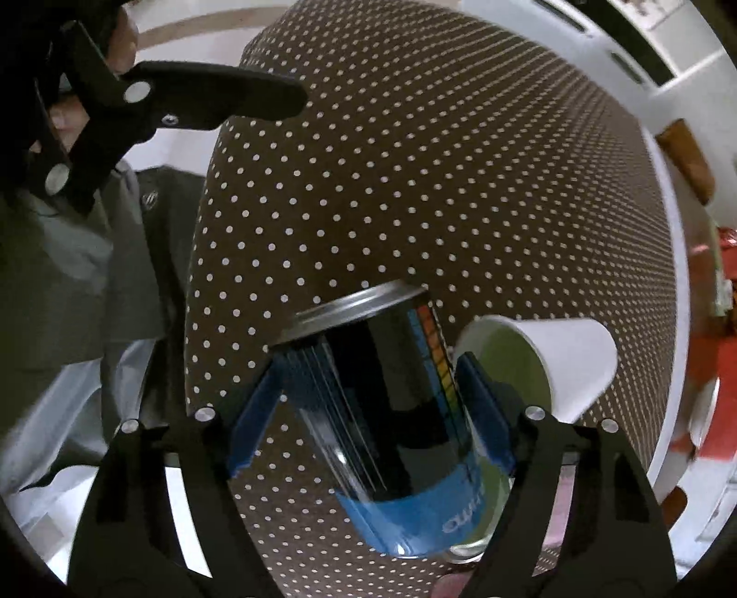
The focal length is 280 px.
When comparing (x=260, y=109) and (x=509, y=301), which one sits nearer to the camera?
(x=260, y=109)

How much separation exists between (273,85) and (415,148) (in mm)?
109

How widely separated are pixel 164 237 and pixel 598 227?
0.434m

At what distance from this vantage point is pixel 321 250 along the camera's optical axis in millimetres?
138

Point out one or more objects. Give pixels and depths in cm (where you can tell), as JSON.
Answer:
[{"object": "white paper cup", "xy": [553, 359]}, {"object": "blue metal cup", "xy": [392, 414], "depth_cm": 7.7}]

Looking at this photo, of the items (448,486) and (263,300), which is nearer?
(448,486)

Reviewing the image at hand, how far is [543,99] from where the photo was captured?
0.184 m

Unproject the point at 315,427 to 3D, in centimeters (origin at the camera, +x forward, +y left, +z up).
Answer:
(8.4, 1.8, -4.7)

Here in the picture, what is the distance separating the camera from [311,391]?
0.270 feet

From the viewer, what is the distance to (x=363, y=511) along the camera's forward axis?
8.2 cm

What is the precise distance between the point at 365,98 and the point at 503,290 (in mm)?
145

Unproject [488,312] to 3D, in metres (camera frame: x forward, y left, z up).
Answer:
(0.151, -0.068, -0.016)

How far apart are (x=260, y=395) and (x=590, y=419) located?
0.244 meters

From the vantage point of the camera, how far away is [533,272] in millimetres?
160

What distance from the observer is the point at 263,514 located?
0.116 meters

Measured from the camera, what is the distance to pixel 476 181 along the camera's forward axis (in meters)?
0.158

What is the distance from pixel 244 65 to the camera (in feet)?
0.459

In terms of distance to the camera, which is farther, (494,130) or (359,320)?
(494,130)
